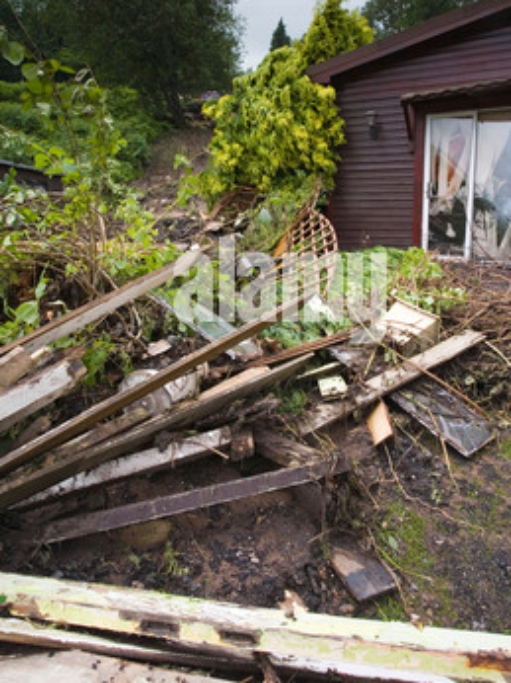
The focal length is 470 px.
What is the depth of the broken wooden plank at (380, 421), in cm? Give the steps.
Edge pixels: (374, 407), (385, 443)
Physical span ~ 28.0 cm
Apparent span = sqrt((385 - 374)**2 + (443 - 407)**2) = 38 px
Distance = focal length * physical span / apparent span = 470 * 28.0 / 38 = 346.3 cm
